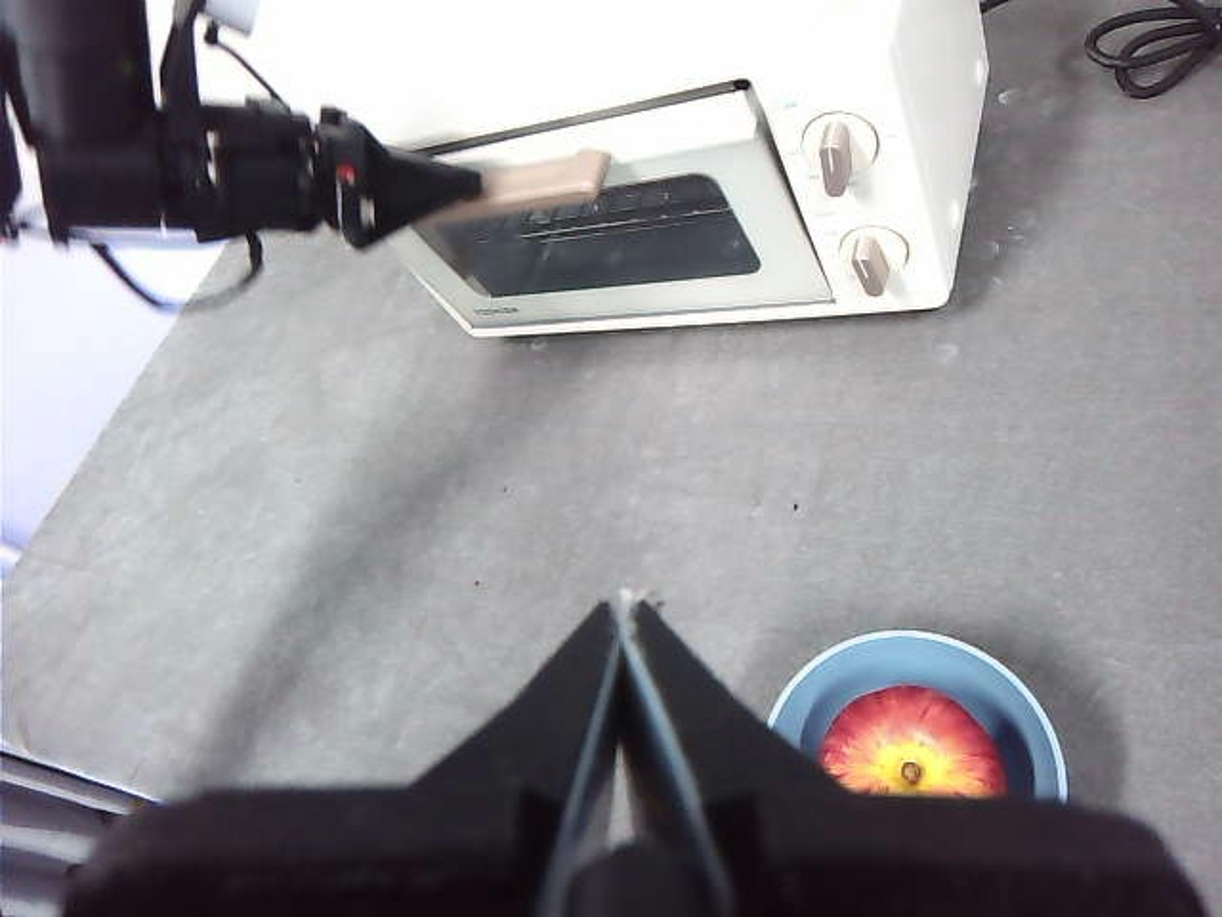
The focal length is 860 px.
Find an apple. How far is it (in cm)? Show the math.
Location: (902, 740)
Edges: (826, 738), (992, 742)
Size in pixels = √((992 - 826)² + (742 - 738)²) = 166 px
Real size ≈ 6.4 cm
Depth = focal length × real size / size in pixels = 860 × 6.4 / 166 = 33.2 cm
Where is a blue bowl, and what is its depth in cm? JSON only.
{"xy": [881, 660], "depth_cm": 39.1}
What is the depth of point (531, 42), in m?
0.456
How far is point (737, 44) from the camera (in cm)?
40.2
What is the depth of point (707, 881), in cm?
7.1
